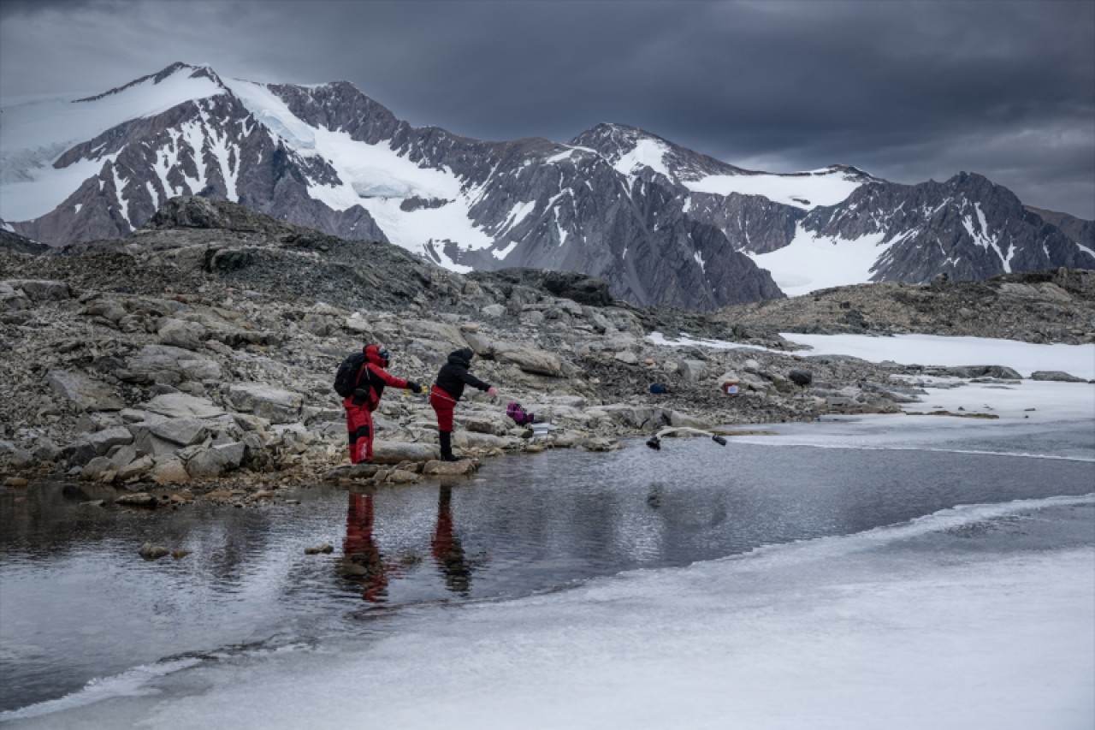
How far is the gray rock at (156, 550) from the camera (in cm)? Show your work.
Edges: (138, 551), (170, 551)
Actual size ≈ 34.7 cm
Apparent size = 170 − 138 = 32 px
Focal length ≈ 810 px
Depth = focal length × actual size / apparent size = 810 × 34.7 / 32 = 878.3 cm
